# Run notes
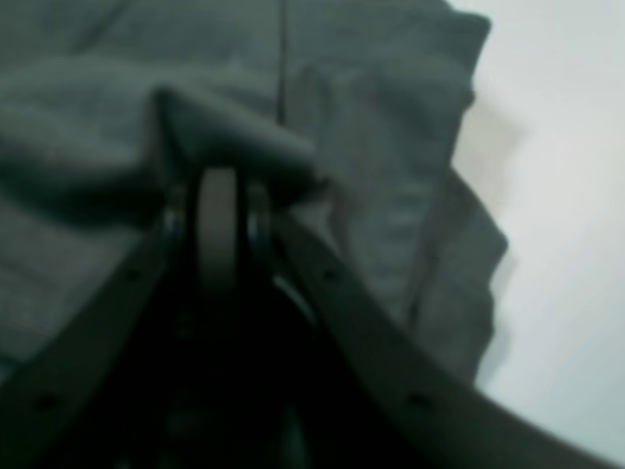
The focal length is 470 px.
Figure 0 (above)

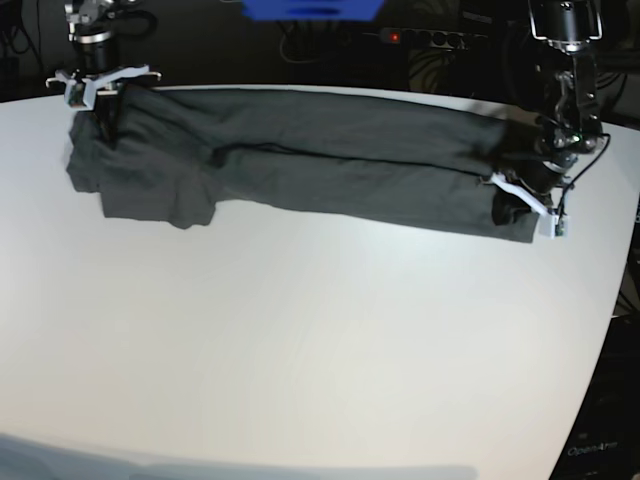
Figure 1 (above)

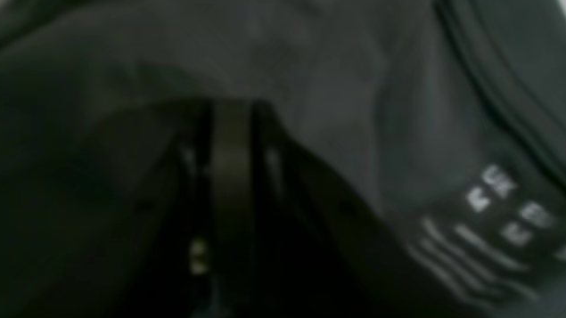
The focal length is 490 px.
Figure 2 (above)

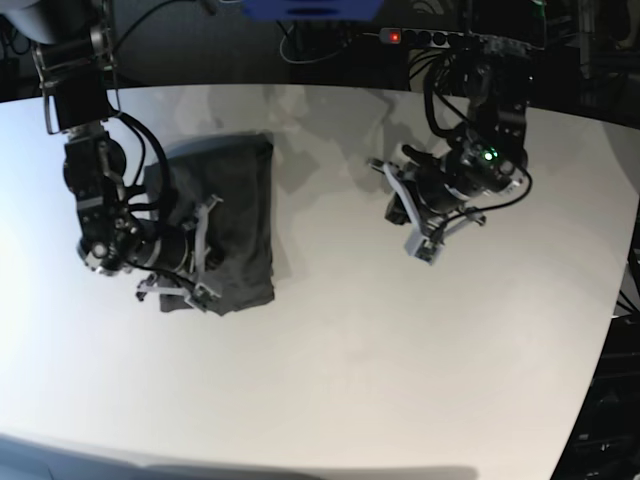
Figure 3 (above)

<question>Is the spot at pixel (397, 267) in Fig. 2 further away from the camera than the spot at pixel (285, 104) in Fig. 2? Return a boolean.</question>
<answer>false</answer>
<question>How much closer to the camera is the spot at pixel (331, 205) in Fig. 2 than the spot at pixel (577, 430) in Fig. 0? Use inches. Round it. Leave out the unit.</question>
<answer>2</answer>
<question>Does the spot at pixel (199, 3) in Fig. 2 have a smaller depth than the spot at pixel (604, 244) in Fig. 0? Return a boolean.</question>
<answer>true</answer>
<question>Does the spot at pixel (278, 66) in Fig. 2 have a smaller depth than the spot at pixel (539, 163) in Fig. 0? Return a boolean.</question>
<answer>true</answer>
